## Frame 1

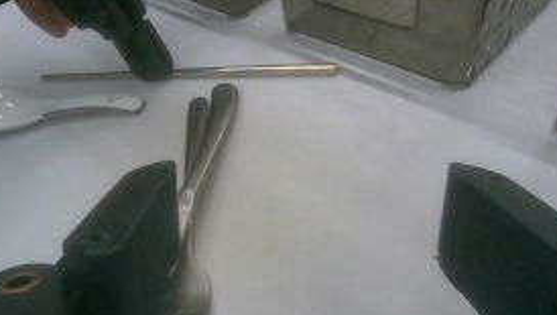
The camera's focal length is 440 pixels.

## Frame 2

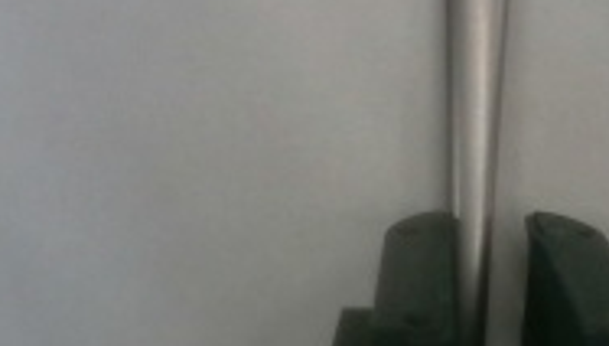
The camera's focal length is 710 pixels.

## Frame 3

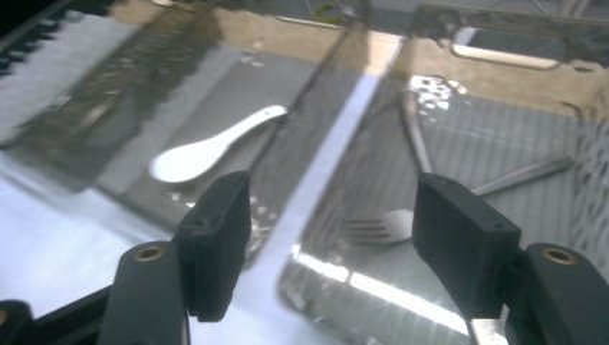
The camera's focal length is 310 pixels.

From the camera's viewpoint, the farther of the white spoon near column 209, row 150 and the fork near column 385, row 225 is the white spoon.
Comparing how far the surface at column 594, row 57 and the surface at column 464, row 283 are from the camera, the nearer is the surface at column 464, row 283.
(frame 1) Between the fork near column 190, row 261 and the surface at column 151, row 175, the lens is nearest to the surface at column 151, row 175.
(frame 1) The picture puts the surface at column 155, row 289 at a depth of 0.084 meters.
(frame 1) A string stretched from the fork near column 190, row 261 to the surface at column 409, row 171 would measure 0.120 meters.
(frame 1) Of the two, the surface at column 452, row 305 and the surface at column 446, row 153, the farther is the surface at column 446, row 153.
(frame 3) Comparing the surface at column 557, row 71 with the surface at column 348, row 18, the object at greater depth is the surface at column 348, row 18.
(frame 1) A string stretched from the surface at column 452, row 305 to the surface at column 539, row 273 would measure 0.121 meters.
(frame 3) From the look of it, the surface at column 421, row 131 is 0.282 meters from the camera.
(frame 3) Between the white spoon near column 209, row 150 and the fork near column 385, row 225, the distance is 0.168 meters.
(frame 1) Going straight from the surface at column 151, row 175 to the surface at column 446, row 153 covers 0.186 meters.
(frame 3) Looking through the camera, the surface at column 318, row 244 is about 0.189 meters away.
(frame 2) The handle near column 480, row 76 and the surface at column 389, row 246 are 0.033 meters apart.
